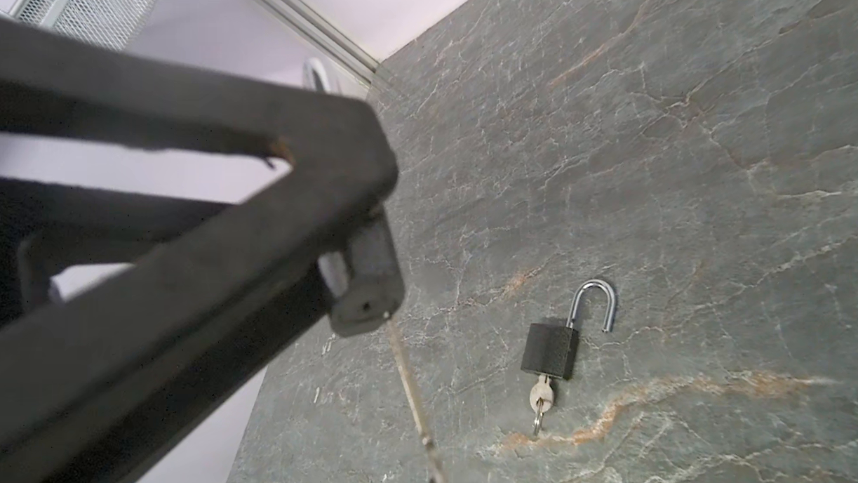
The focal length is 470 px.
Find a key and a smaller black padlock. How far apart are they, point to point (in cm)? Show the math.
Key: pixel (541, 394), depth ≈ 27.9 cm
Smaller black padlock: pixel (551, 342), depth ≈ 28.2 cm
Offset in the image plane ≈ 2.9 cm
Depth offset = 28.2 − 27.9 = 0.3 cm
Distance = √(offset in the image plane² + depth offset²) = √(2.9² + 0.3²) = 2.9 cm
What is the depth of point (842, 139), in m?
0.217
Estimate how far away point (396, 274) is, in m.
0.077
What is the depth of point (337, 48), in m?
0.779
